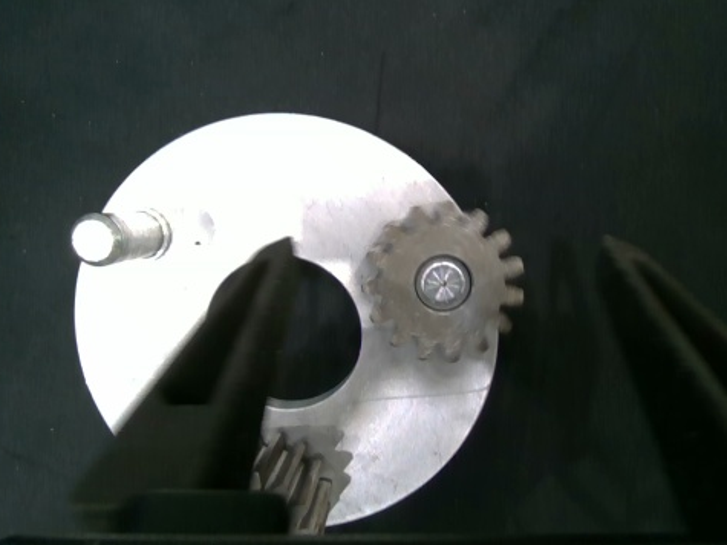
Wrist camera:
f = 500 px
**How far into the scene is the flat round white disc at (x=241, y=167), counting from the camera? (Unit: meters)**
0.156

**Find the distance between the flat round white disc at (x=241, y=167) and the spot at (x=683, y=267). (Unit: meters)**
0.144

**What's the range from the camera to the spot at (x=683, y=267)? (Unit: meters)**
0.153

**Can you tell how far the spot at (x=492, y=103) is from the camera? (Unit: meters)**
0.153

